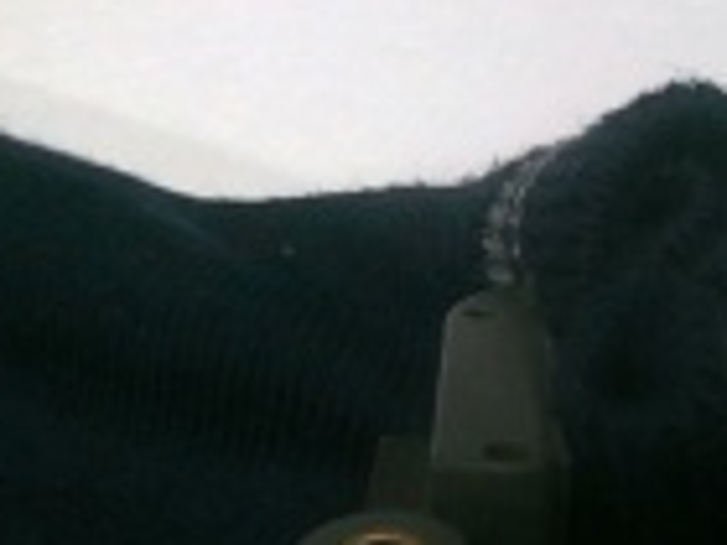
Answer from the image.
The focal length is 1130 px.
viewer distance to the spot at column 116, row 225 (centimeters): 16.9
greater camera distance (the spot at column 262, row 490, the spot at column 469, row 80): spot at column 469, row 80
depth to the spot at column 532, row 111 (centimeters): 18.1
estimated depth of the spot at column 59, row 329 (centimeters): 16.0
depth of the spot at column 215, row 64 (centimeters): 20.4
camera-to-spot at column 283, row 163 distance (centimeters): 18.5
